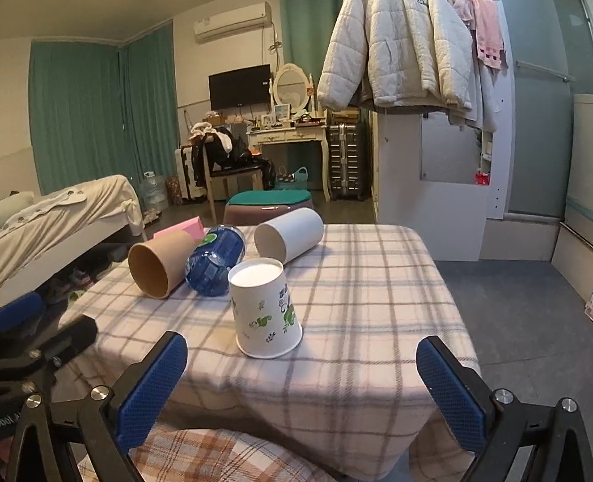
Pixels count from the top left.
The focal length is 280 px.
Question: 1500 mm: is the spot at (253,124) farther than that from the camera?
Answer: yes

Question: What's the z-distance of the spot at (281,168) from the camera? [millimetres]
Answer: Maybe 2750 mm.

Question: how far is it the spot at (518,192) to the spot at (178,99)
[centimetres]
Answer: ~357.2 cm

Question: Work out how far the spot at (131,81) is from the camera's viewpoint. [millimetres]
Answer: That's 2930 mm.

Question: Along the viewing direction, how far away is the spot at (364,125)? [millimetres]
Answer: About 2308 mm.

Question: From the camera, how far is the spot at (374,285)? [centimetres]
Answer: Its depth is about 35.7 cm.

